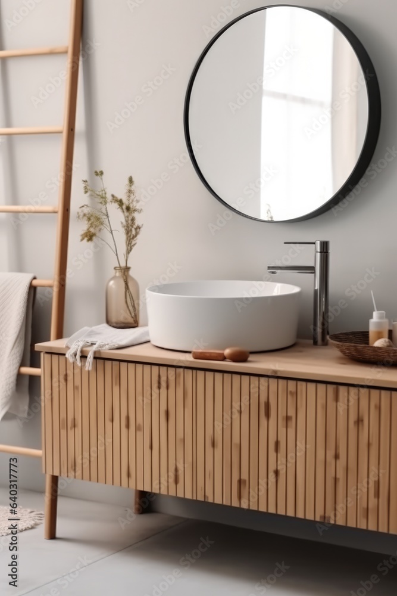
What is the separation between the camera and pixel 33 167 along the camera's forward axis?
8.95 ft

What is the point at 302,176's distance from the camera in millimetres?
2225

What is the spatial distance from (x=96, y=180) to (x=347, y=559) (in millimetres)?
1543

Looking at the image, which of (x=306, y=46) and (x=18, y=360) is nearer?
(x=306, y=46)

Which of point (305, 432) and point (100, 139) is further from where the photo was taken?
point (100, 139)

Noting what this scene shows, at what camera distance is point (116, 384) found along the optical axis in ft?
6.82

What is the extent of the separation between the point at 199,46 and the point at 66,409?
1.26 meters

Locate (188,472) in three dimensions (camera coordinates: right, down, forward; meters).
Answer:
(-0.03, 0.49, 2.00)

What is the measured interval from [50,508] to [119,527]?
0.25 metres

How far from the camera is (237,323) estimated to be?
1982mm

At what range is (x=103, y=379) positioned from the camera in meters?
2.10

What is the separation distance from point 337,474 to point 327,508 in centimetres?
10

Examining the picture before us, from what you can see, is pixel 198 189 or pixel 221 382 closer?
pixel 221 382

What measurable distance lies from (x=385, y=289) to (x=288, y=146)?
1.76 feet

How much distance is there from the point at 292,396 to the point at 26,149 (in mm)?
1503

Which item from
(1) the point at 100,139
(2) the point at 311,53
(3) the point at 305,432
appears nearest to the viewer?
(3) the point at 305,432

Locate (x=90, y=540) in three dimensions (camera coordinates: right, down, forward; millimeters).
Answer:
(-357, 797, 2363)

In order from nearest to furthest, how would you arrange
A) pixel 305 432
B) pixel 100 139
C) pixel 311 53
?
pixel 305 432, pixel 311 53, pixel 100 139

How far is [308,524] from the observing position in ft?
7.70

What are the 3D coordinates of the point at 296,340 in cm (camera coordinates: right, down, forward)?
(30, 13, 221)

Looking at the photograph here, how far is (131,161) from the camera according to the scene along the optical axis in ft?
8.36

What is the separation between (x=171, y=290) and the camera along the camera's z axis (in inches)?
91.9

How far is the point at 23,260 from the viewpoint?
2.80m
